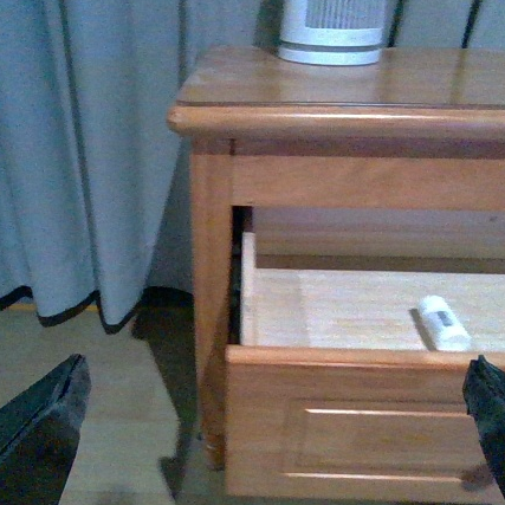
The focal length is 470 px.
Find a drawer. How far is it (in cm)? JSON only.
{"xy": [409, 400], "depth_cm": 30.5}
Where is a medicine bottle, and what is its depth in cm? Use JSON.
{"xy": [441, 323], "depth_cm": 41.0}
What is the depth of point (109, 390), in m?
0.78
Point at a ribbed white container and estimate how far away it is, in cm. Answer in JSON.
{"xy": [332, 21], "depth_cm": 52.5}
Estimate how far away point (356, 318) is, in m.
0.45
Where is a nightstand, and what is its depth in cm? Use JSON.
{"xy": [211, 258], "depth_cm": 41.7}
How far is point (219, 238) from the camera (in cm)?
40.9
